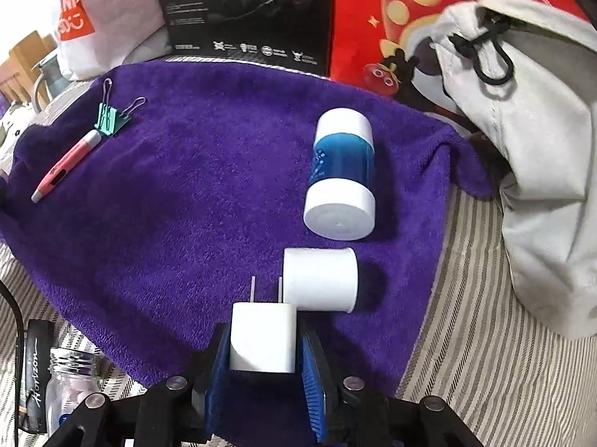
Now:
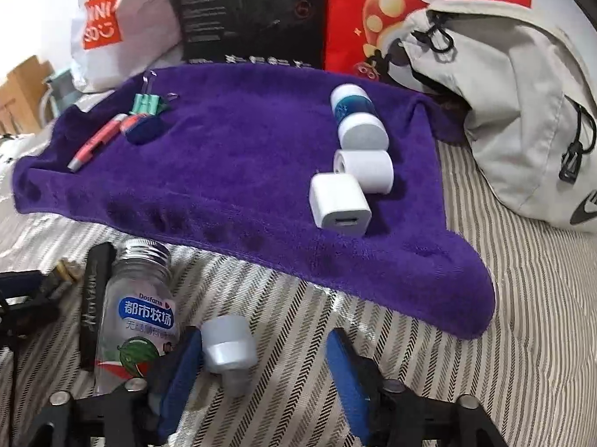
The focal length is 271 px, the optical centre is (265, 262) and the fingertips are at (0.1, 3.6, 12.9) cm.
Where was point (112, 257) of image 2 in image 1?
[50, 340]
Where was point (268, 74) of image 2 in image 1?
[244, 80]
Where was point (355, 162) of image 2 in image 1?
[299, 276]
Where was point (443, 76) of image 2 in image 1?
[486, 120]
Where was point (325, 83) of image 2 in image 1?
[318, 97]
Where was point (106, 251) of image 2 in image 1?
[46, 332]
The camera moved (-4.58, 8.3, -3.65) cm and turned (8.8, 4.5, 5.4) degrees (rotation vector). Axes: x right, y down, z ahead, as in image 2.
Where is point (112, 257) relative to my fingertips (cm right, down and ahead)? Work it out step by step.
Match in image 1: (50, 340)
Lens distortion: too large to triangulate
Estimated depth ≈ 15.0 cm
Right of the camera ≈ -9.6 cm
Down from the camera ≈ -0.4 cm
Offset = (right, down, depth) - fingertips = (-9.6, -0.4, 15.0) - (0.1, 3.6, 12.9) = (-9.7, -4.0, 2.1) cm
If I closed now, would that point be between the fingertips? no
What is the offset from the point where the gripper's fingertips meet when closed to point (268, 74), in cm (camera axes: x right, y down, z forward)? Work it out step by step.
Match in image 1: (244, 80)
Lens distortion: too large to triangulate
Estimated depth ≈ 23.1 cm
Right of the camera ≈ 0.3 cm
Down from the camera ≈ -19.6 cm
Offset = (right, down, depth) - fingertips = (0.3, -19.6, 23.1) - (0.1, 3.6, 12.9) = (0.2, -23.2, 10.2) cm
If I closed now, would that point be between the fingertips? no
